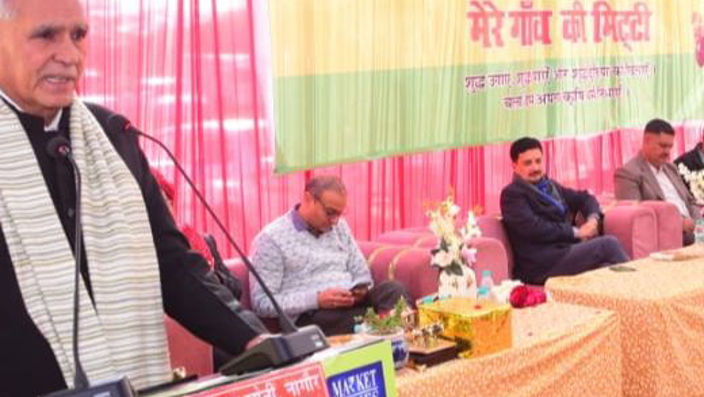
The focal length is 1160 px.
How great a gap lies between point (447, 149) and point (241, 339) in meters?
3.72

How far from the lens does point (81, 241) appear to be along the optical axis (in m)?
1.69

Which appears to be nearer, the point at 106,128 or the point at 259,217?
the point at 106,128

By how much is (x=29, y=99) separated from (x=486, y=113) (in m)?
4.09

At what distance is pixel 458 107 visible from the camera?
5471mm

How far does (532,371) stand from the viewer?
12.0ft

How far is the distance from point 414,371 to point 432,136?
214cm

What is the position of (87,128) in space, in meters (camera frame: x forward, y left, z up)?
(1.75, 0.37, 0.10)

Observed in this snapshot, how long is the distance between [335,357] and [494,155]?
432 cm

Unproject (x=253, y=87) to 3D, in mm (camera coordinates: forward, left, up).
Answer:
(4825, 382, 443)

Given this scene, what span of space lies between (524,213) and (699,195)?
792 millimetres

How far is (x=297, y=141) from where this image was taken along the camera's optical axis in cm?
478

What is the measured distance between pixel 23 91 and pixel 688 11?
5.72 m

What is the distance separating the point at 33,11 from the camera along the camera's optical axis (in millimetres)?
1637

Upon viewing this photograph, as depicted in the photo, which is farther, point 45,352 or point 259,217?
point 259,217

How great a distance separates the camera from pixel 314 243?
4374 mm

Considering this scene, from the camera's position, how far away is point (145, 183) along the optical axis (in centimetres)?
185

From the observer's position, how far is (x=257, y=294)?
4.35 metres

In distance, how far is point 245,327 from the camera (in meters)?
1.82

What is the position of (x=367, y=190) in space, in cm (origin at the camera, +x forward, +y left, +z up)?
(528, -8, 3)

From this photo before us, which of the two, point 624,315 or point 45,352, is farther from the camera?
point 624,315
